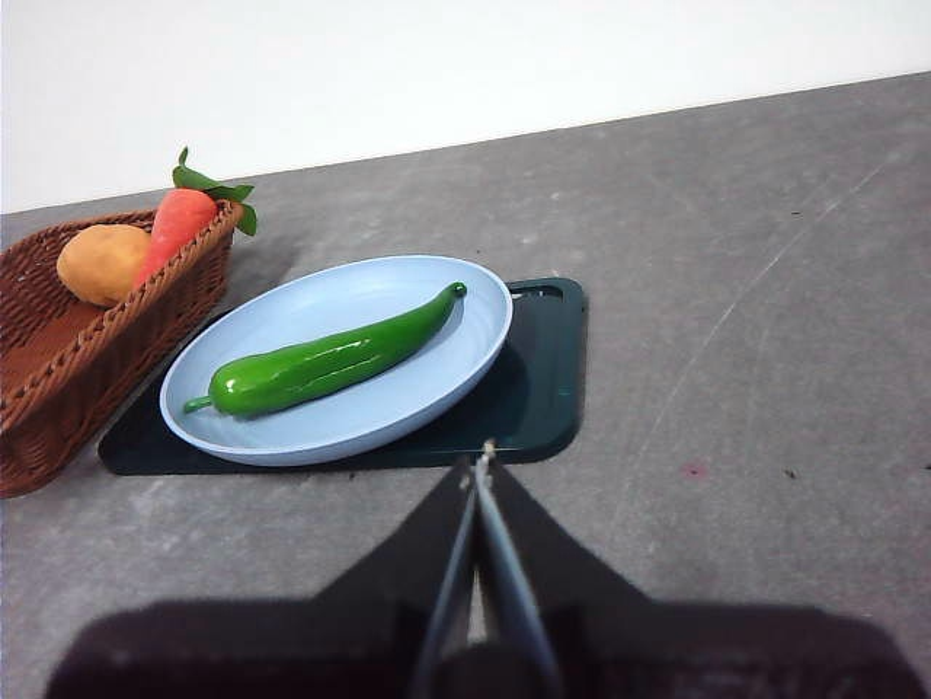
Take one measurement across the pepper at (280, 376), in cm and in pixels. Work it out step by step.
True span ≈ 15.0 cm
Edges: (185, 410), (446, 319)
Span in the image = √((446 - 185)² + (410 - 319)²) = 276 px
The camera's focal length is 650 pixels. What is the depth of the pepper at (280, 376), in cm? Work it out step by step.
Depth = focal length × true span / span in the image = 650 × 15.0 / 276 = 35.3 cm
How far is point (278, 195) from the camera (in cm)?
70.9
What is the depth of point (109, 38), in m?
0.73
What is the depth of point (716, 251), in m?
0.42
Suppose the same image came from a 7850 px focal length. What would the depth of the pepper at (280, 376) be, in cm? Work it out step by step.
Depth = focal length × true span / span in the image = 7850 × 15.0 / 276 = 426.6 cm
